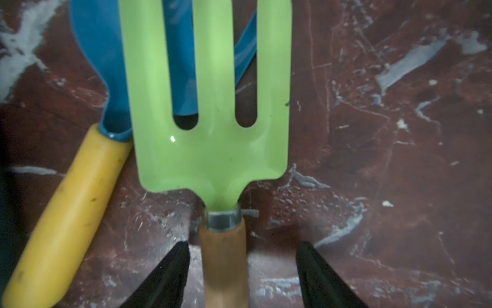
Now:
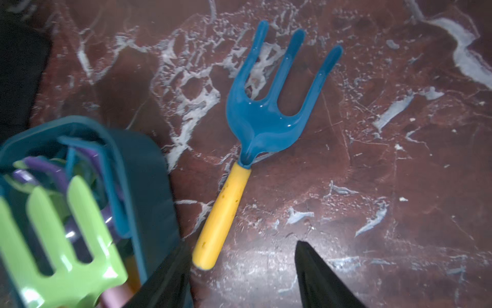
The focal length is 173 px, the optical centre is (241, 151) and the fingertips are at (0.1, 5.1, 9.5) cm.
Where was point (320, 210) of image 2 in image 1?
[269, 209]
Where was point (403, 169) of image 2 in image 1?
[400, 159]
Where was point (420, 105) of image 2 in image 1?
[450, 60]
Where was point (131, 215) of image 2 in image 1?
out of view
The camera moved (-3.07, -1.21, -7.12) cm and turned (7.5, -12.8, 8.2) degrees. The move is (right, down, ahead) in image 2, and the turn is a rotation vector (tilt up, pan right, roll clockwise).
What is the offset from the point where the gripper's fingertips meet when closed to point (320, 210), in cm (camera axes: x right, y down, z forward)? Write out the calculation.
Match in image 1: (269, 209)
Lens distortion: small
Without the rotation = (269, 209) rotated by (-7.5, 12.8, -8.2) degrees = (325, 233)
Parallax in y = 233 - 210 = 23 px
Pixels from centre = 233 - 151 = 82 px
Depth = (focal length * move down - pixels from centre * move ahead) / parallax = (173 * (-1.21) - 82 * (-7.12)) / 23 = (-209.33 - (-583.84)) / 23 = 374.51 / 23 = 16.3 cm
Right of the camera: about 7.4 cm
Down from the camera: about 5.2 cm
From the fingertips = (right, down, depth) - fingertips = (7.4, 5.2, 16.3) - (0.1, 5.1, 9.5) = (7.3, 0.1, 6.8) cm
Between the fingers? no
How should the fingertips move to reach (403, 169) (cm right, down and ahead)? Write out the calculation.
Match in image 1: (400, 159)
Lens distortion: small
Without the rotation = (400, 159) rotated by (-7.5, 12.8, -8.2) degrees = (494, 155)
Parallax in x = 494 - 403 = 91 px
Pixels from centre = 494 - 241 = 253 px
Depth = (focal length * move right - pixels from centre * move ahead) / parallax = (173 * (-3.07) - 253 * (-7.12)) / 91 = (-531.11 - (-1801.36)) / 91 = 1270.25 / 91 = 14.0 cm
Right of the camera = (x - centre x) * depth / focal length = (403 - 241) * 14.0 / 173 = 13.1 cm
Down from the camera = (y - centre y) * depth / focal length = (169 - 151) * 14.0 / 173 = 1.5 cm
From the fingertips = (right, down, depth) - fingertips = (13.1, 1.5, 14.0) - (0.1, 5.1, 9.5) = (13.0, -3.6, 4.5) cm
Between the fingers? no
